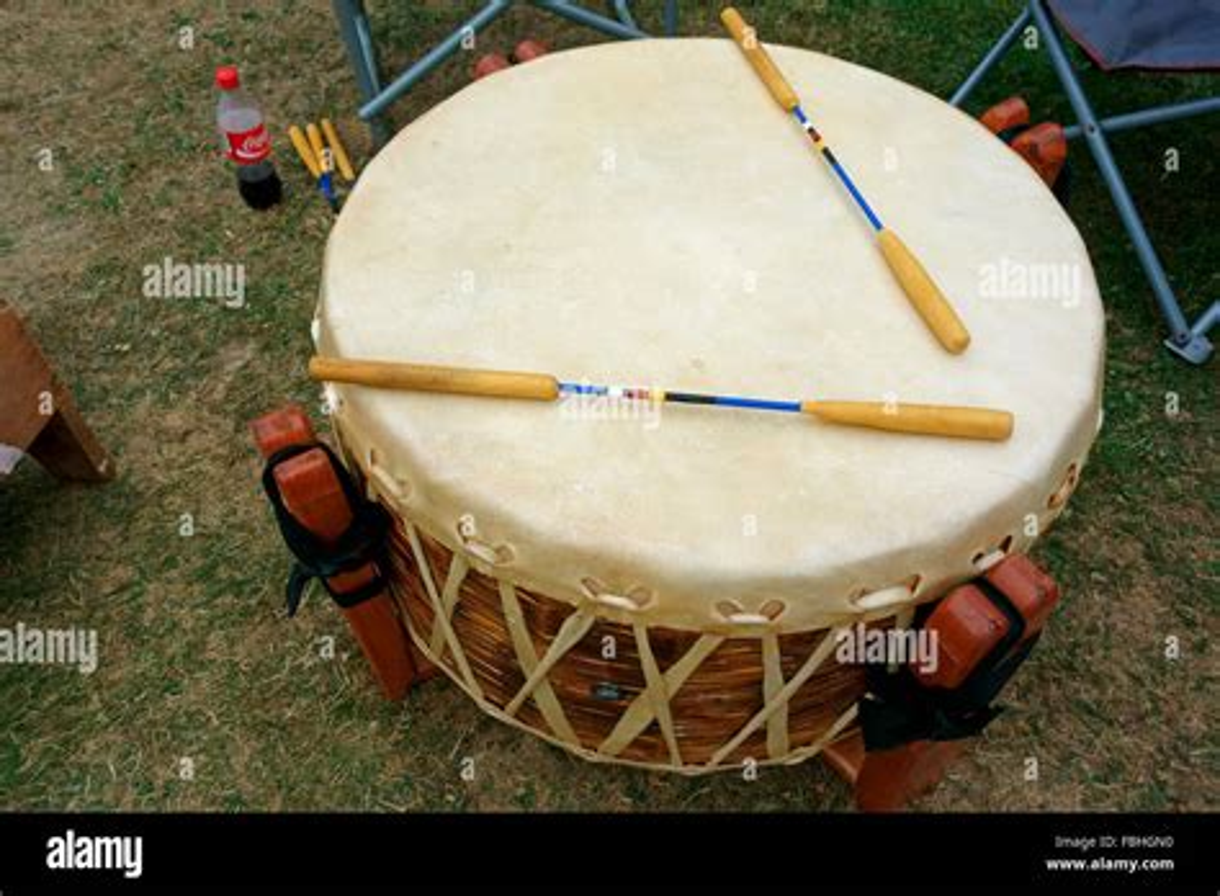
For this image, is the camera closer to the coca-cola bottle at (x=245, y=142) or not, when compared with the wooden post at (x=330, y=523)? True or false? false
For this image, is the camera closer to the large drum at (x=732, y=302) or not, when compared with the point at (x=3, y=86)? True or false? true
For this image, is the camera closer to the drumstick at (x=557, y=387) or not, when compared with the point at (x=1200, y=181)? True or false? true
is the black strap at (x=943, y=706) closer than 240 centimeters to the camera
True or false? true
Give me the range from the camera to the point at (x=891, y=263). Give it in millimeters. 1285
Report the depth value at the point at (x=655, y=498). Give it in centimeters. 114.7
